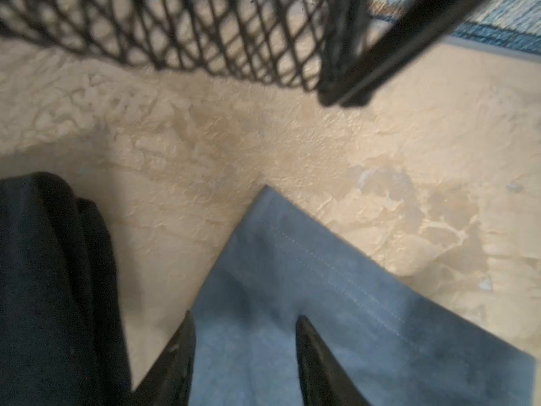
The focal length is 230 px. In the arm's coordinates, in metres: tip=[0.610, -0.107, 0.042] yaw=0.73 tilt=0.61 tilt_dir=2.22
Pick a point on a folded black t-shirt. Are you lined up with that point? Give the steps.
Folded black t-shirt: at (21, 281)
Where the gripper would land if lowered vertically: (241, 312)
Error right in the picture ≈ -0.083 m
Error up in the picture ≈ 0.020 m
Picture right, in the arm's axes = (cos(yaw), sin(yaw)) = (cos(0.73), sin(0.73)) = (0.745, 0.667)
Picture up, in the arm's axes = (-sin(yaw), cos(yaw)) = (-0.667, 0.745)
Move = error right · picture right + error up · picture up = -0.083 · (0.745, 0.667) + 0.020 · (-0.667, 0.745) = (-0.075, -0.040) m
New position = tip + move = (0.610, -0.107) + (-0.075, -0.040) = (0.535, -0.147) m
Distance to move = √((-0.075)² + (-0.040)²) = 0.085 m
Lined up (within 0.02 m)? 0.085 ≥ 0.02, so no
